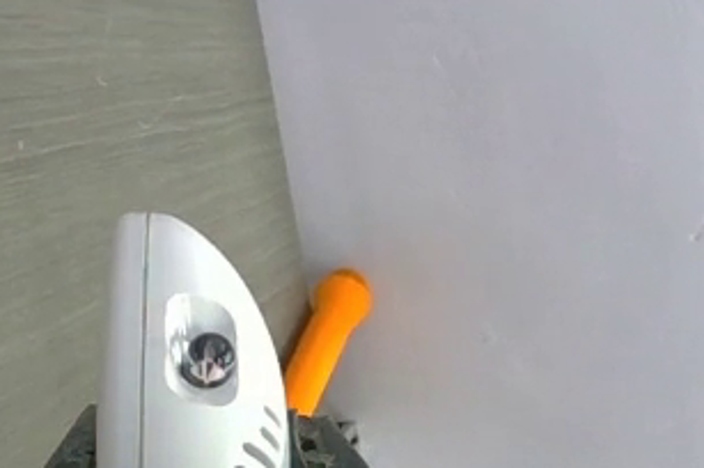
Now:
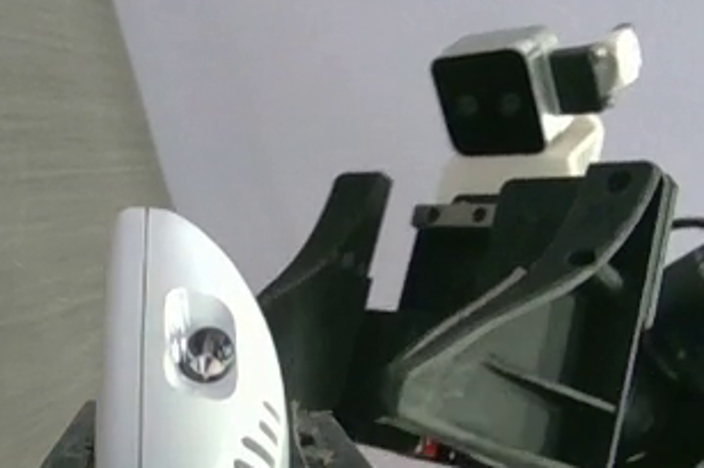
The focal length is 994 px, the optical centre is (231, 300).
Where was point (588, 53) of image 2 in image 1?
moved
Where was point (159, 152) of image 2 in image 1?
out of view
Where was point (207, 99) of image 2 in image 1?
out of view
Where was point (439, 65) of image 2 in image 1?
moved
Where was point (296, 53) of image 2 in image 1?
out of view
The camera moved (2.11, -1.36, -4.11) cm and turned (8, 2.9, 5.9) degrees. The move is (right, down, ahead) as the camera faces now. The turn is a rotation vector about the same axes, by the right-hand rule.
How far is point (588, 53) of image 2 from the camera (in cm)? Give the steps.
In image 1: it moved, so can't triangulate
Depth by eye ~ 34.5 cm
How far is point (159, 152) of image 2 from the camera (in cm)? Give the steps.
In image 1: out of view, so can't triangulate
Depth by eye ~ 90.4 cm
